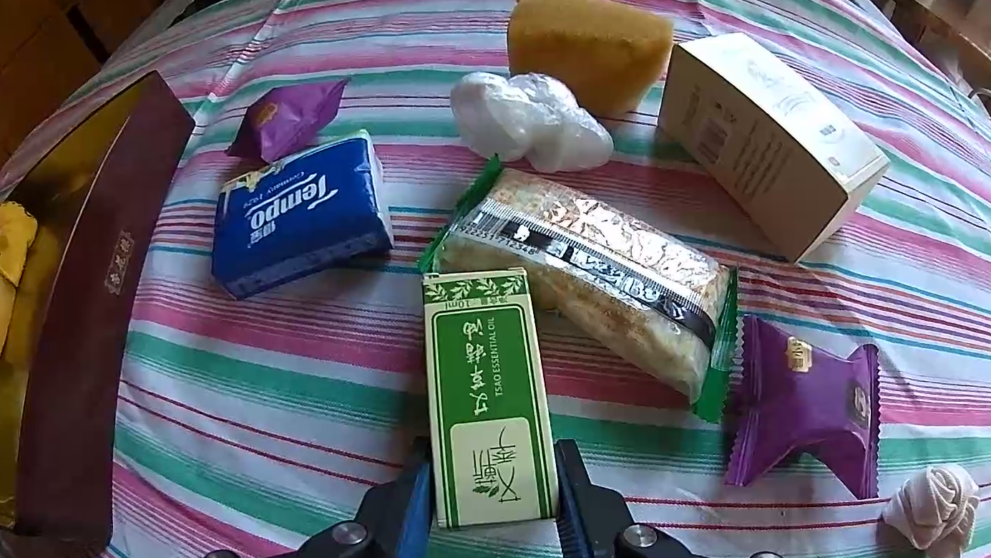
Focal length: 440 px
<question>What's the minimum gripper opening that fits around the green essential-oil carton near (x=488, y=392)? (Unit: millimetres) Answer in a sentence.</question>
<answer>The width across the green essential-oil carton near (x=488, y=392) works out to 30 mm.</answer>
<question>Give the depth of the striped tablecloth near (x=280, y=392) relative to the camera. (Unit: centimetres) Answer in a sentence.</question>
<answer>The striped tablecloth near (x=280, y=392) has a depth from the camera of 15.2 cm.</answer>
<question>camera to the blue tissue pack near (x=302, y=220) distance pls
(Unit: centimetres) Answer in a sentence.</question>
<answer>From where the picture was taken, the blue tissue pack near (x=302, y=220) is about 14.8 cm away.</answer>
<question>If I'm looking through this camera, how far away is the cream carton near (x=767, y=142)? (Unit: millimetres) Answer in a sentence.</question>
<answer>Seen from the camera, the cream carton near (x=767, y=142) lies at a depth of 136 mm.</answer>
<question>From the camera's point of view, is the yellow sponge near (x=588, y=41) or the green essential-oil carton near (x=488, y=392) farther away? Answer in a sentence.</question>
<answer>As for the green essential-oil carton near (x=488, y=392) and the yellow sponge near (x=588, y=41), the farther away is the yellow sponge.</answer>
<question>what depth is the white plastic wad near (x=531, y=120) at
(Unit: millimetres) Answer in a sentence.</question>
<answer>Along the camera's viewing axis, the white plastic wad near (x=531, y=120) is 146 mm out.</answer>
